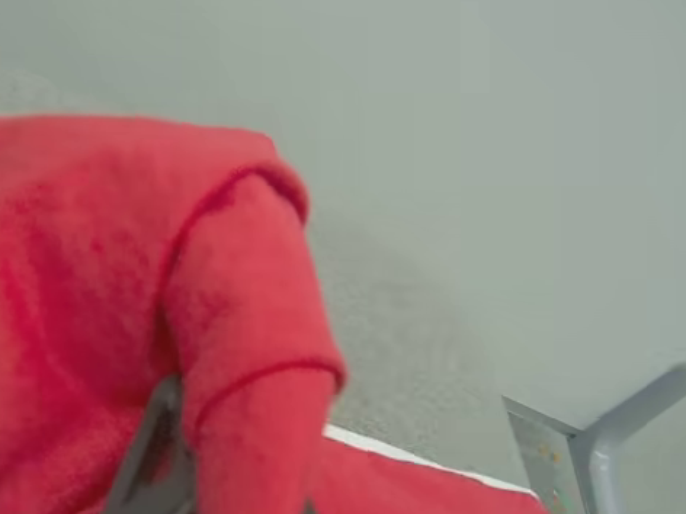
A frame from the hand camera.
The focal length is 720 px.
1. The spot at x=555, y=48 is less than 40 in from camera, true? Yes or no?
yes
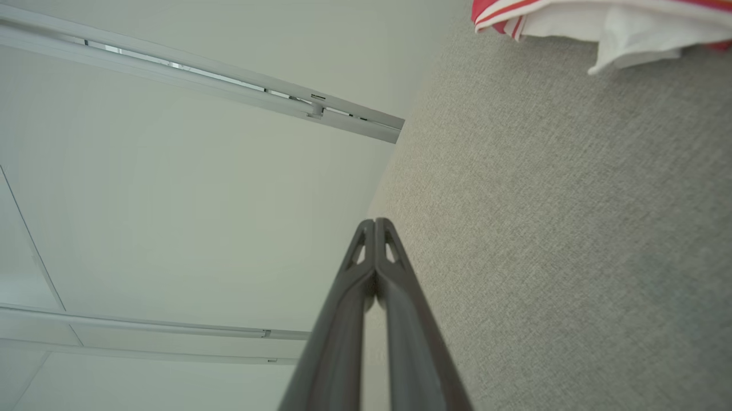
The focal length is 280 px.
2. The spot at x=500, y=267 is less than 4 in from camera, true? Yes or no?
no
